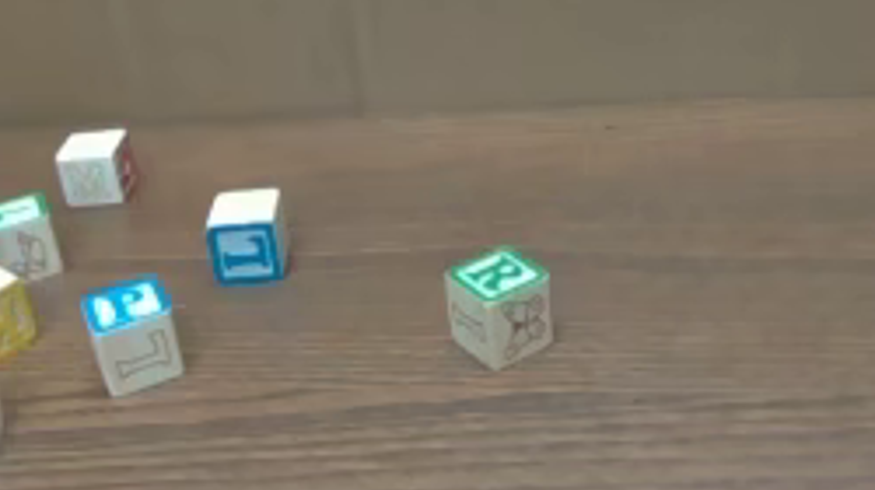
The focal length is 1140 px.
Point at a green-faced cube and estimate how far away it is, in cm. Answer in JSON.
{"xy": [498, 285], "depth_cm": 41.7}
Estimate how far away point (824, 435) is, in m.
0.37
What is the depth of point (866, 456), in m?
0.36
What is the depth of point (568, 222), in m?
0.52
